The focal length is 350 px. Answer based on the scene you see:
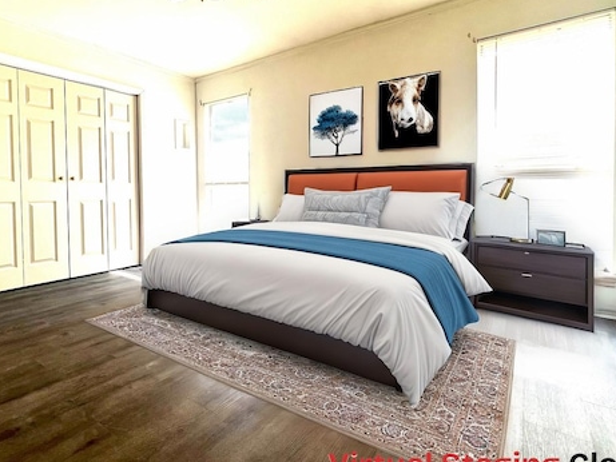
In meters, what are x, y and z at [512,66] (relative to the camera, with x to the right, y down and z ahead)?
(1.76, -1.47, 3.28)

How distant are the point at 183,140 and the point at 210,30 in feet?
6.19

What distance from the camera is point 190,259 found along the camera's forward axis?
255 cm

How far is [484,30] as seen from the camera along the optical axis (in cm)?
333

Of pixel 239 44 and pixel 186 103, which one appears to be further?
pixel 186 103

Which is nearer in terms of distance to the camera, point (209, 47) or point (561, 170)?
point (561, 170)

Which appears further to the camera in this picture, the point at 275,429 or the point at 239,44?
the point at 239,44

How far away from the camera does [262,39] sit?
12.9 ft

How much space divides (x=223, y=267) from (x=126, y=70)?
3.43 meters

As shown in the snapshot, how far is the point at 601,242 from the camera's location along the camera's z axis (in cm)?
313

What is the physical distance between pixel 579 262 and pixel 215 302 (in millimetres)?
2608

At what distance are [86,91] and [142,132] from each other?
83cm

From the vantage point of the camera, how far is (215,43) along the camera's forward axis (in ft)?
12.8

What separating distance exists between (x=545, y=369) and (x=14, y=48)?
16.8 feet

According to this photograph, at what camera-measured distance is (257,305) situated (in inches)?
87.7

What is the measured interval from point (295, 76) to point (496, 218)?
275 cm

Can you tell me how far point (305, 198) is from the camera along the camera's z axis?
389cm

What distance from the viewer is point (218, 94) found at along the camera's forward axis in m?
4.97

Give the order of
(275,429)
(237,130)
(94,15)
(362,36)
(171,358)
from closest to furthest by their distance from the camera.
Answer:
1. (275,429)
2. (171,358)
3. (94,15)
4. (362,36)
5. (237,130)

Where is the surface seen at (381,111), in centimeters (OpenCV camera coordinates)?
(77, -131, 389)

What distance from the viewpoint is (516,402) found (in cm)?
194

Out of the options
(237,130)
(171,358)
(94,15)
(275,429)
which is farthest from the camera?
(237,130)

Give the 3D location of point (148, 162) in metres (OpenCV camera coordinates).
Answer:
(-2.21, -0.96, 4.58)
